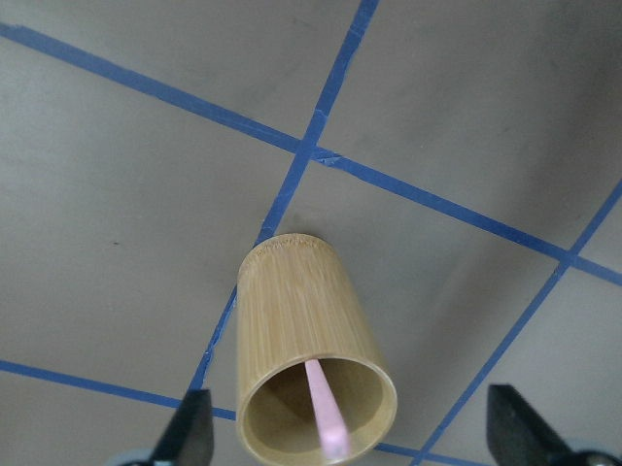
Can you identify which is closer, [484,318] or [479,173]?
[479,173]

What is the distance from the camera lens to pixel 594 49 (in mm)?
291

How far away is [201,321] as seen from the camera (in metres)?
0.342

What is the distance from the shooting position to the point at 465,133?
30.5 centimetres

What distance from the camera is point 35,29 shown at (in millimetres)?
244

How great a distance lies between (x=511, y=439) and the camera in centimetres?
12.7

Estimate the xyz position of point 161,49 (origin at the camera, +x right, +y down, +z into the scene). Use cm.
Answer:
(-8.6, -10.5, 25.7)

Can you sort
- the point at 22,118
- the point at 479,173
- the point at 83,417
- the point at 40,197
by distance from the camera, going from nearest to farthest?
1. the point at 22,118
2. the point at 40,197
3. the point at 479,173
4. the point at 83,417

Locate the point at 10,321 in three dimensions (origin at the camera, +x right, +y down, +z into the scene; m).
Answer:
(-0.215, 0.063, 0.320)

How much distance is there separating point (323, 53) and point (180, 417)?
219mm

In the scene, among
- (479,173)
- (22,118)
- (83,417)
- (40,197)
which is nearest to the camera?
(22,118)

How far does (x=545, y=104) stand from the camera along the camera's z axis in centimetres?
30.3

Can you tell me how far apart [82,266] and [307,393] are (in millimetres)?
175

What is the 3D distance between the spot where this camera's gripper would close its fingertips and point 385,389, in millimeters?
79

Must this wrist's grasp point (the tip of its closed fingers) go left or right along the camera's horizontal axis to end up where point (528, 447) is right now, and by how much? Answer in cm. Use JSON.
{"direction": "right", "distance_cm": 4.4}

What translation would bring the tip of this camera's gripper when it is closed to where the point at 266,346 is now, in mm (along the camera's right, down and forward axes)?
(-35, -1, 65)

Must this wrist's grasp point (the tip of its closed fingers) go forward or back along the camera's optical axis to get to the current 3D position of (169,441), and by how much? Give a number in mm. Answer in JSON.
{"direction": "back", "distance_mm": 47}

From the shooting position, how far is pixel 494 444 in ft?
0.460

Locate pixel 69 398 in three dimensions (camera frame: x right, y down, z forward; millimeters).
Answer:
(-193, 131, 357)

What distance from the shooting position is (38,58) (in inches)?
9.87

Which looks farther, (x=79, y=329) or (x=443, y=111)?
(x=79, y=329)

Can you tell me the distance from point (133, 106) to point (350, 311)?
175 mm

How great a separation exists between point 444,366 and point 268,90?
0.277 meters

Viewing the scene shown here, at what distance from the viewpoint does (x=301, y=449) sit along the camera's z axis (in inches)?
9.71

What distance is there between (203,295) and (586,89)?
30.1cm

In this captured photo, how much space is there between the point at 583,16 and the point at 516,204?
12.8cm

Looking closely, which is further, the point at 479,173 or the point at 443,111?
the point at 479,173
